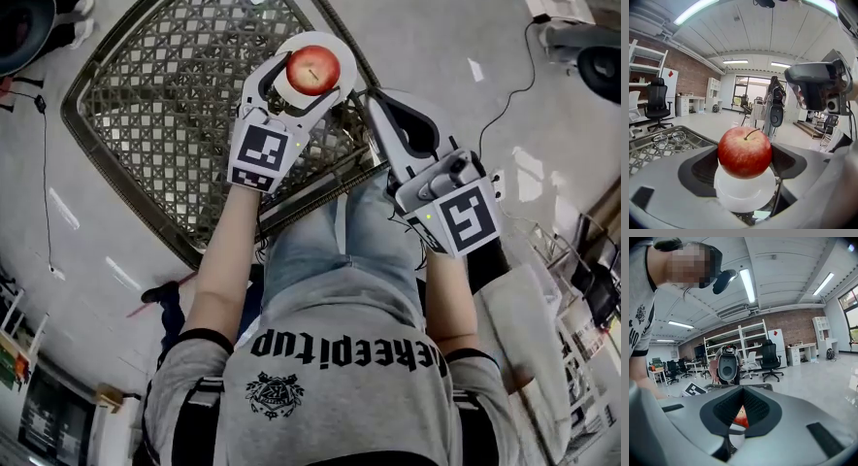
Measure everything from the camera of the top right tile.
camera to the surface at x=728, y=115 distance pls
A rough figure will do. 10 feet.
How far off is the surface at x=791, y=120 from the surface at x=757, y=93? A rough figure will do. 8 feet.
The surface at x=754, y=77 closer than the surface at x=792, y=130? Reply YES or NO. NO.
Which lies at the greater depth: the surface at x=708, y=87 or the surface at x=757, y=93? The surface at x=757, y=93.
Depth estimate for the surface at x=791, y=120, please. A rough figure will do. 10 feet.
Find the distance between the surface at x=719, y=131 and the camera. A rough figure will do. 5 feet.
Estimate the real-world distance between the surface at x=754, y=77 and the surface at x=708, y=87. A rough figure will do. 9 feet.
